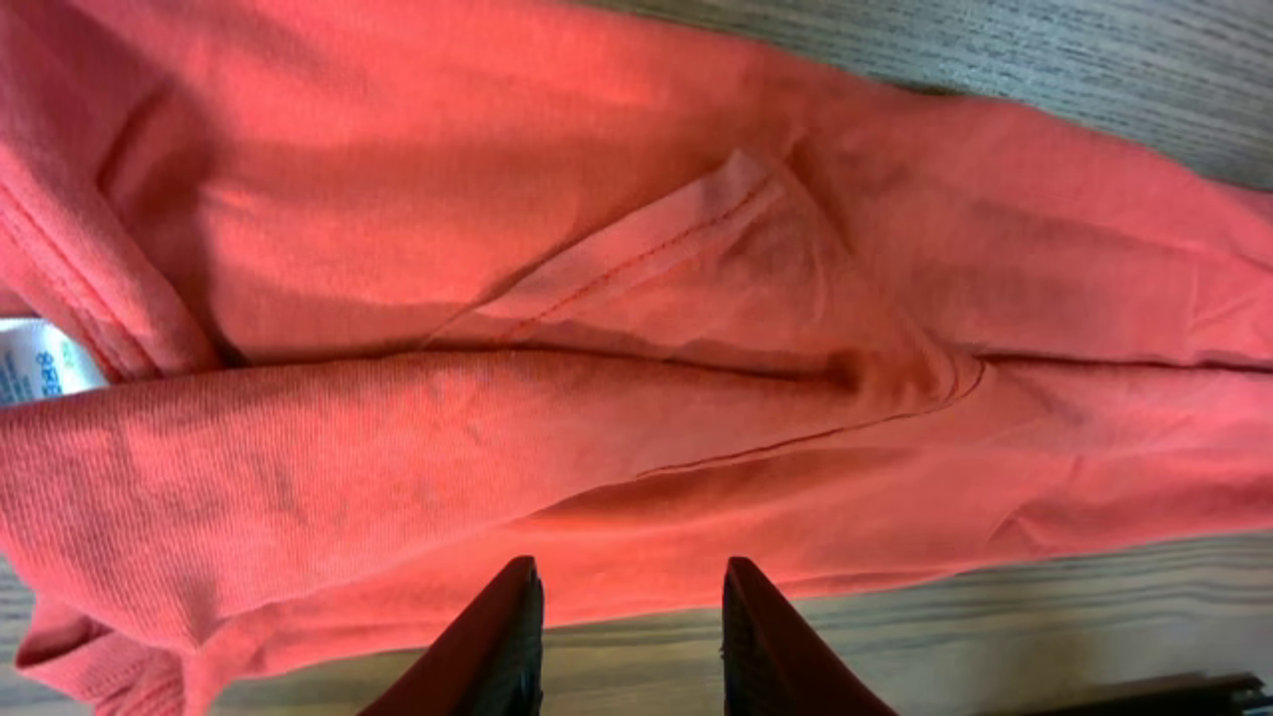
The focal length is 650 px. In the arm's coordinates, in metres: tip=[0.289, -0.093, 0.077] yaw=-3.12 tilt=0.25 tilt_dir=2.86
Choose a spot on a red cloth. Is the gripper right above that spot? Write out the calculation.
Red cloth: at (538, 279)
Going straight down, the gripper lands at: (555, 327)
Gap right in the picture ≈ -0.004 m
Gap up in the picture ≈ 0.014 m
Picture right, in the arm's axes = (cos(yaw), sin(yaw)) = (cos(-3.12), sin(-3.12)) = (-1.000, -0.022)
Picture up, in the arm's axes = (-sin(yaw), cos(yaw)) = (0.022, -1.000)
Move = gap right · picture right + gap up · picture up = -0.004 · (-1.000, -0.022) + 0.014 · (0.022, -1.000) = (0.004, -0.014) m
Goal = tip + move = (0.289, -0.093) + (0.004, -0.014) = (0.293, -0.107) m
Distance to move = √(0.004² + (-0.014)²) = 0.015 m
Lined up (within 0.02 m)? 0.015 < 0.02, so yes
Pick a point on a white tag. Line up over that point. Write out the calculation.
White tag: at (46, 364)
Going straight down, the gripper lands at: (555, 327)
Gap right in the picture ≈ -0.110 m
Gap up in the picture ≈ 0.006 m, after correcting for the viewing angle (in raw pixels, the point is below the landing spot)
Picture right, in the arm's axes = (cos(yaw), sin(yaw)) = (cos(-3.12), sin(-3.12)) = (-1.000, -0.022)
Picture up, in the arm's axes = (-sin(yaw), cos(yaw)) = (0.022, -1.000)
Move = gap right · picture right + gap up · picture up = -0.110 · (-1.000, -0.022) + 0.006 · (0.022, -1.000) = (0.110, -0.004) m
Goal = tip + move = (0.289, -0.093) + (0.110, -0.004) = (0.399, -0.097) m
Distance to move = √(0.110² + (-0.004)²) = 0.110 m
Already lined up (within 0.02 m)? 0.110 ≥ 0.02, so no
